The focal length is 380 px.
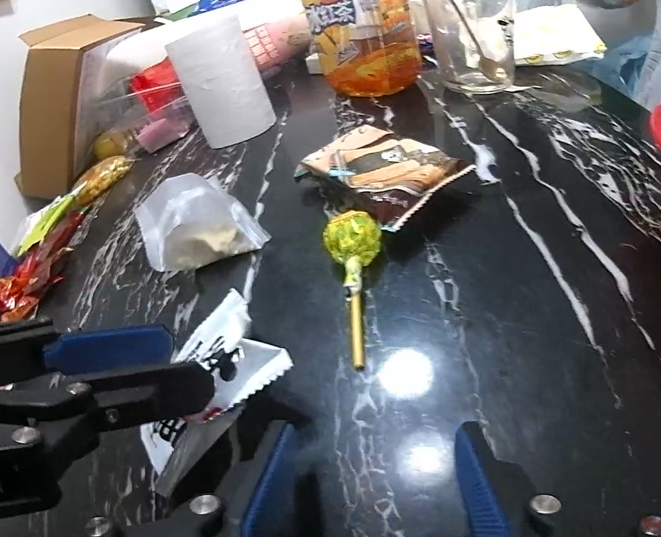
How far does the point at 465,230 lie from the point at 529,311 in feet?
0.194

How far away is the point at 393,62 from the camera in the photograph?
1.049ft

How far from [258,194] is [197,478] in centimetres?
19.5

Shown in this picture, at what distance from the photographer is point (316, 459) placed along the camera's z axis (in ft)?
0.408

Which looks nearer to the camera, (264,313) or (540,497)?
(540,497)

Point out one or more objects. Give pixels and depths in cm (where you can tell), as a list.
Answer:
- iced-tea bottle (365, 31): 29.9 cm
- biscuit packet (383, 168): 20.6 cm
- paper roll (222, 81): 31.7 cm
- green-wrapped lollipop (352, 236): 17.2 cm
- spoon (483, 63): 28.5 cm
- cardboard box (55, 93)

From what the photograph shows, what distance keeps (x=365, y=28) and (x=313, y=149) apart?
12.9 cm

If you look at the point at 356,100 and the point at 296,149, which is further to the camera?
the point at 356,100

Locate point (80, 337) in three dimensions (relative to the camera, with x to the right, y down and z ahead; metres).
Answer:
(-0.105, 0.024, 0.132)

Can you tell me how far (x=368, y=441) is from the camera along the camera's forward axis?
12.4cm

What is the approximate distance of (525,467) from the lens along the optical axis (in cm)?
10.0

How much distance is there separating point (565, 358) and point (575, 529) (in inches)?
3.30

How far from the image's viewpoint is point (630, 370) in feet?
0.354

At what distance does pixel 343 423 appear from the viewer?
5.18 inches

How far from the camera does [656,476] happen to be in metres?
0.078

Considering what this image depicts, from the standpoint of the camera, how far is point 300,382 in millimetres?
150

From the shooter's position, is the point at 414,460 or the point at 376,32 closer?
the point at 414,460

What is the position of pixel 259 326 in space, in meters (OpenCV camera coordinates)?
(-0.034, 0.027, 0.179)
